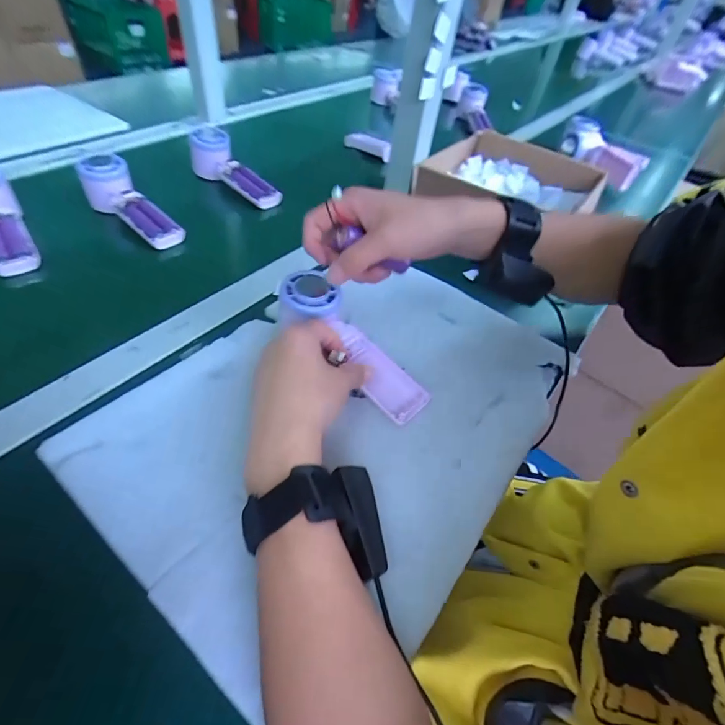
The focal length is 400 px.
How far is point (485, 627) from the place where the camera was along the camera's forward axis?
349 millimetres

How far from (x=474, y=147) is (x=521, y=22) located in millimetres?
1622

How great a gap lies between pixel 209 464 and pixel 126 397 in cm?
9.9

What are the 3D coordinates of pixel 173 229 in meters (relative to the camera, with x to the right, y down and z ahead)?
(-0.230, -0.161, 0.485)

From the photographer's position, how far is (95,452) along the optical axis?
11.06 inches

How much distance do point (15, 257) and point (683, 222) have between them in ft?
2.033

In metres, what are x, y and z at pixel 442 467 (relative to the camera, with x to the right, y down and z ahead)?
(0.062, 0.083, 0.312)

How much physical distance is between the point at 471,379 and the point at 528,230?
137 mm

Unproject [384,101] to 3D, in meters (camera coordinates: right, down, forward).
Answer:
(0.047, -0.593, 0.942)

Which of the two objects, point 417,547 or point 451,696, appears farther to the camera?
point 451,696

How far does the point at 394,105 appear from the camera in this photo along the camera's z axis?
3.143 feet

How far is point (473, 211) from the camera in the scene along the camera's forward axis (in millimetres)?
333

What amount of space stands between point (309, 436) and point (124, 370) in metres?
0.210

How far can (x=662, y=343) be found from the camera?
1.139 ft

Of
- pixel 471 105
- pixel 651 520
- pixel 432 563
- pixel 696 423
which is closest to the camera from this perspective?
pixel 696 423

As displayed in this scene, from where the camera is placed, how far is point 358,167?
2.434ft

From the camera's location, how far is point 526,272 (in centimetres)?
35.4

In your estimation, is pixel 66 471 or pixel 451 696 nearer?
pixel 66 471

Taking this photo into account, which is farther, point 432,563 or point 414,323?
point 414,323

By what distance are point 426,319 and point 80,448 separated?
32.7 cm

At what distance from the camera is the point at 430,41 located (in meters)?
0.481

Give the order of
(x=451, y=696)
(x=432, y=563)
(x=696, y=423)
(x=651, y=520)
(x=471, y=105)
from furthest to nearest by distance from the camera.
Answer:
(x=471, y=105) → (x=451, y=696) → (x=432, y=563) → (x=651, y=520) → (x=696, y=423)

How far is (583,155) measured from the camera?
31.33 inches
